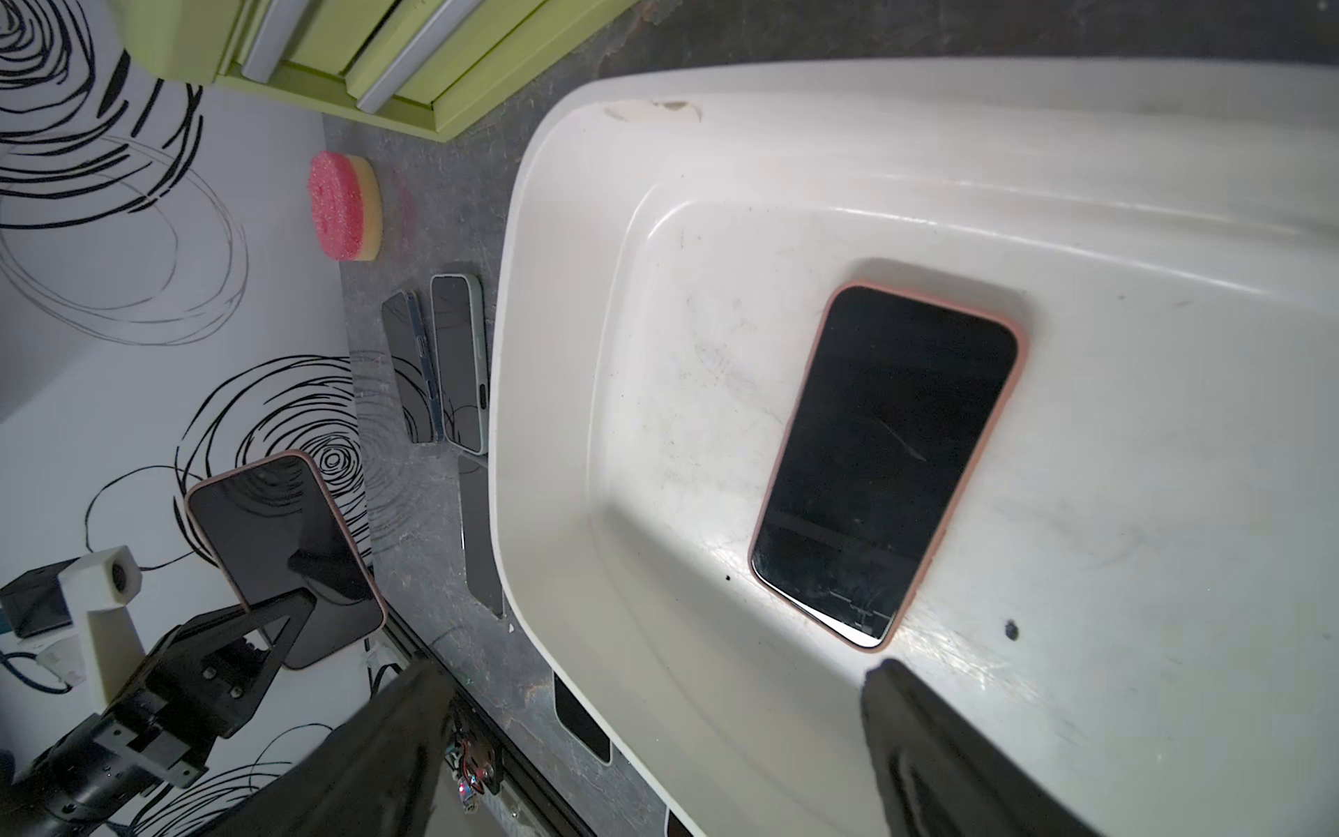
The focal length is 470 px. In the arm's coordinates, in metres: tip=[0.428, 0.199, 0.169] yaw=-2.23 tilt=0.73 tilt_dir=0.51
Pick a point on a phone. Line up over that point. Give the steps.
Phone: at (457, 291)
Going straight down, the gripper lands at: (871, 487)
Gap right in the image ≈ -0.348 m
Gap up in the image ≈ 0.087 m
Image right, in the arm's axes = (cos(yaw), sin(yaw)) = (cos(-2.23), sin(-2.23)) = (-0.612, -0.790)
Image up, in the arm's axes = (-sin(yaw), cos(yaw)) = (0.790, -0.612)
Move = gap right * image right + gap up * image up = -0.348 * (-0.612, -0.790) + 0.087 * (0.790, -0.612) = (0.282, 0.222) m
Goal = tip + move = (0.428, 0.199) + (0.282, 0.222) = (0.710, 0.421) m
Length of the move = sqrt(0.282^2 + 0.222^2) = 0.359 m
Lined up before moving (within 0.02 m)? 0.359 >= 0.02, so no
